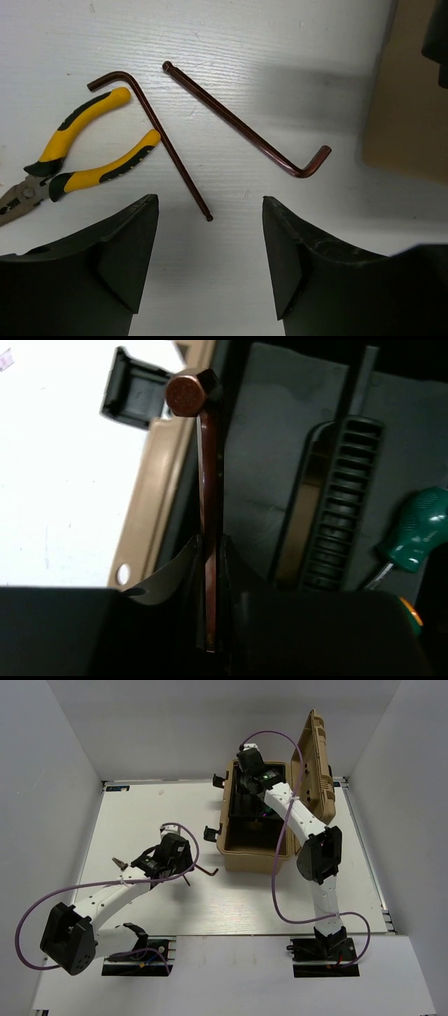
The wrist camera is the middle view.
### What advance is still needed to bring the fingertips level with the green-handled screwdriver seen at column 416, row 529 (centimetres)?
3 cm ahead.

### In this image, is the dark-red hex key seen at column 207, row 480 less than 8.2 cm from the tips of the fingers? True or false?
True

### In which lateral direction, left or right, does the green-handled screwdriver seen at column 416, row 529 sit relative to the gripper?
I'm going with right.

